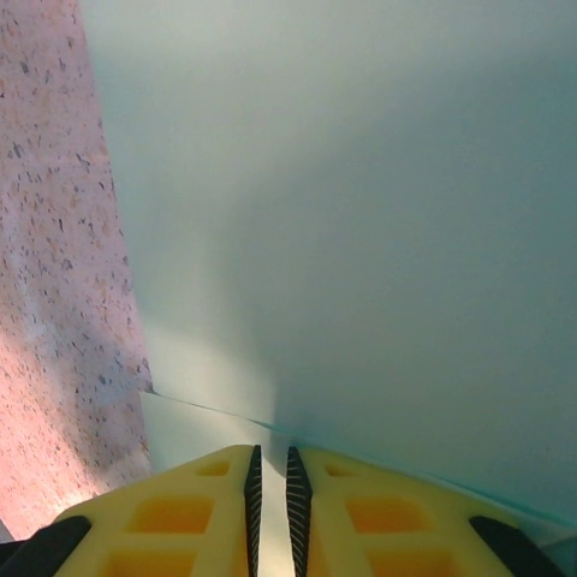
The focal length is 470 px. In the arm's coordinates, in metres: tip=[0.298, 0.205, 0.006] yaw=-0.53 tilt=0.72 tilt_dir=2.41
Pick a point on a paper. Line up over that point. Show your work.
Paper: at (385, 201)
Where the gripper would land: (288, 459)
Error right in the image: about 0.018 m
Error up in the image: about 0.054 m
Image right, in the arm's axes = (cos(yaw), sin(yaw)) = (cos(-0.53), sin(-0.53)) = (0.863, -0.506)
Image up, in the arm's axes = (-sin(yaw), cos(yaw)) = (0.506, 0.863)
Move = error right * image right + error up * image up = 0.018 * (0.863, -0.506) + 0.054 * (0.506, 0.863) = (0.043, 0.037) m
New position = tip + move = (0.298, 0.205) + (0.043, 0.037) = (0.341, 0.242) m
Length of the move = sqrt(0.043^2 + 0.037^2) = 0.057 m
Lined up before the move (within 0.02 m)? 0.057 >= 0.02, so no
